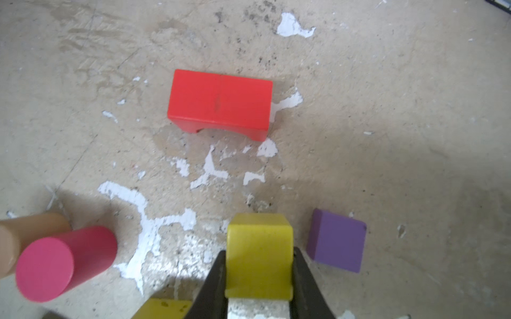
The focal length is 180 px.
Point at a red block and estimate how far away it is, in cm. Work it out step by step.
Pixel: (213, 101)
Edges: (169, 99), (270, 111)
Apparent size = sqrt((270 - 169)^2 + (111 - 99)^2) = 102 px
Actual size ≈ 5.9 cm
Depth = focal length * actual size / apparent size = 180 * 5.9 / 102 = 10.4 cm
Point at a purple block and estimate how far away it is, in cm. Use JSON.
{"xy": [338, 233], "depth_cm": 11.4}
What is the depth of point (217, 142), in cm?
13.4
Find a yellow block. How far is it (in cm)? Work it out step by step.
Pixel: (259, 234)
Edges: (226, 255), (292, 257)
Apparent size = sqrt((292 - 226)^2 + (257 - 255)^2) = 66 px
Actual size ≈ 3.0 cm
Depth = focal length * actual size / apparent size = 180 * 3.0 / 66 = 8.2 cm
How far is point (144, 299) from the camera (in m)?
0.12
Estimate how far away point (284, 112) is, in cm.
13.8
